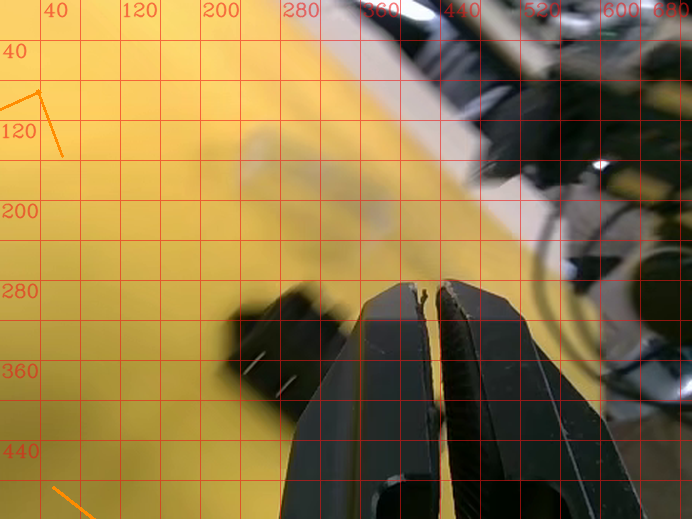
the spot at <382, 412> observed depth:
0.064m
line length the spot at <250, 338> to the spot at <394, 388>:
0.175m
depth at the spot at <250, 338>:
0.235m
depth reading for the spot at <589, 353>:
0.457m
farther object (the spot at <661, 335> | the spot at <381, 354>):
the spot at <661, 335>
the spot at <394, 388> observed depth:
0.066m
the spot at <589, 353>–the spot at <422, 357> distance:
0.433m
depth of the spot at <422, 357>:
0.071m
